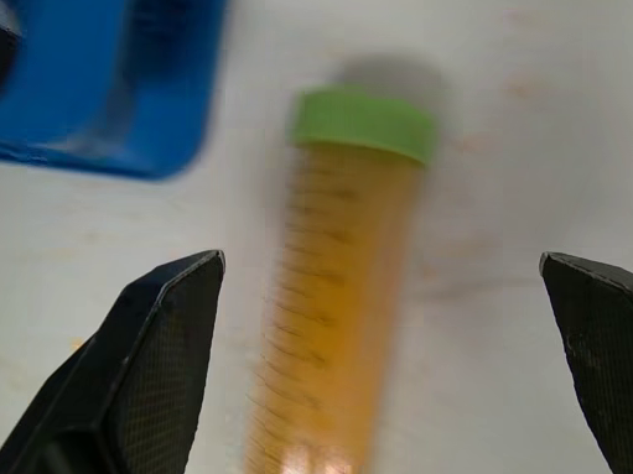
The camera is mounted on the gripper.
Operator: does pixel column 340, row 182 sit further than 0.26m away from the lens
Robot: no
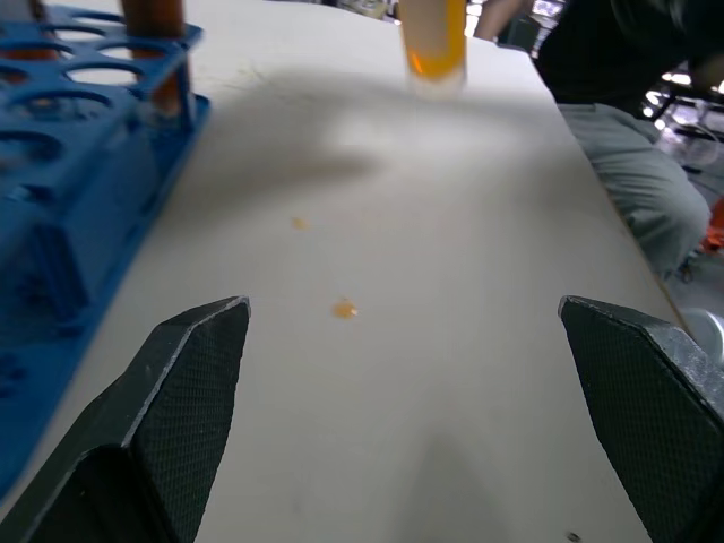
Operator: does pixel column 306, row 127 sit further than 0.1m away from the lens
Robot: yes
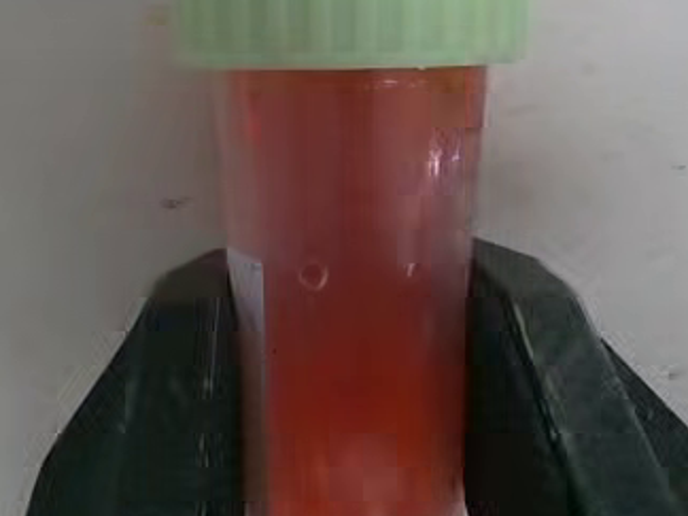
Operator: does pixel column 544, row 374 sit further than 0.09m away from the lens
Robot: no
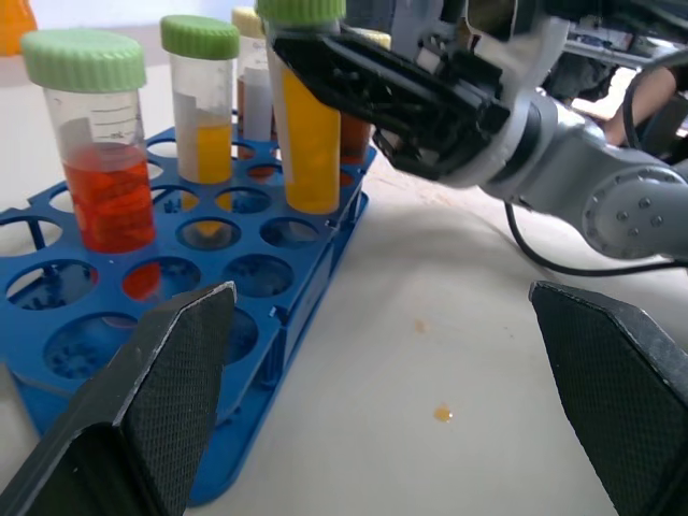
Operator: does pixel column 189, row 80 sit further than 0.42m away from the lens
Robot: no
